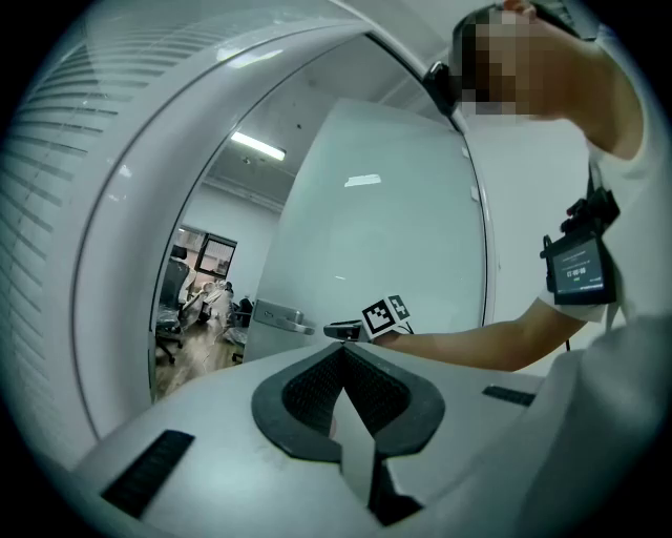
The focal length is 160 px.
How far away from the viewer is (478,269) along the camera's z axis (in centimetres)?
54.1

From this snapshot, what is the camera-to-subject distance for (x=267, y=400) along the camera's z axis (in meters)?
0.052

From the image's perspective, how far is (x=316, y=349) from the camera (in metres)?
0.099

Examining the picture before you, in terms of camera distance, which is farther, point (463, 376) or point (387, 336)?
point (387, 336)

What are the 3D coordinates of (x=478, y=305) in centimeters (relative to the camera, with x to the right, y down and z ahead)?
(57.8, 14.8, 51.2)

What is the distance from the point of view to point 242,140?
5.739ft

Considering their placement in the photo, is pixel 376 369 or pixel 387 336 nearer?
pixel 376 369

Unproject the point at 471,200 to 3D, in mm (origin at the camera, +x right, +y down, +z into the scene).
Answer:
(675, -343, 613)

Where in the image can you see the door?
[378,242]

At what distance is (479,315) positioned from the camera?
1.709 ft

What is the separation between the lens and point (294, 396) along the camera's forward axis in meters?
0.065

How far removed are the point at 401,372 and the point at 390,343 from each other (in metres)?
0.262

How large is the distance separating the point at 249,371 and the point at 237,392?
0.015 metres

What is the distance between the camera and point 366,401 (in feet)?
0.259

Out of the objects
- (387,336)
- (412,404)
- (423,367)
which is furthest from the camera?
(387,336)

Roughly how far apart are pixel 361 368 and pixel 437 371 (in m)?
0.043

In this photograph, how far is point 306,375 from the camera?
0.242 feet

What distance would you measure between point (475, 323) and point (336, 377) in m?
0.694
